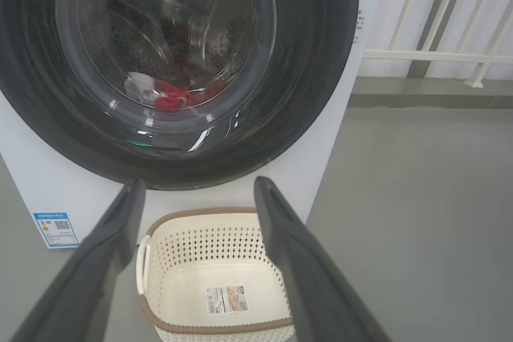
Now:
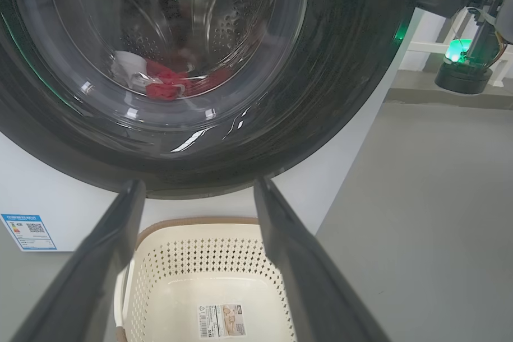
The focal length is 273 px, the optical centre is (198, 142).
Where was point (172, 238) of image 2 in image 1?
[181, 228]
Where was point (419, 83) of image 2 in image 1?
[403, 88]
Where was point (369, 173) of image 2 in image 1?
[356, 171]
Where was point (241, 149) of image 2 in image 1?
[234, 146]
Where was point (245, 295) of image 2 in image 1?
[246, 278]
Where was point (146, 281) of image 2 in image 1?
[159, 267]
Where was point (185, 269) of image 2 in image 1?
[193, 258]
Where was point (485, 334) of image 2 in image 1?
[462, 304]
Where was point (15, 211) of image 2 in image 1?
[46, 209]
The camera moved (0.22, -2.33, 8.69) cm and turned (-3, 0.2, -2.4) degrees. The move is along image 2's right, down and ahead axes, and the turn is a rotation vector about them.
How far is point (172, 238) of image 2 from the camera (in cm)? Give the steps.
Match in image 1: (181, 228)
Lens distortion: small
Without the rotation = (181, 228) rotated by (3, -0.2, 2.4) degrees = (177, 212)
Disparity in y = 212 − 238 = -26 px
Pixels from centre = 212 − 142 = 70 px
Depth = (focal length × move down − pixels from centre × move ahead) ÷ disparity = (273 × (-2.33) − 70 × 8.69) ÷ (-26) = (-636.09 − 608.3) ÷ (-26) = -1244.39 ÷ (-26) = 47.9 cm
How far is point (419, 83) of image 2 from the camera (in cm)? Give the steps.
Match in image 1: (403, 88)
Lens distortion: too large to triangulate
Estimated depth ≈ 122.5 cm
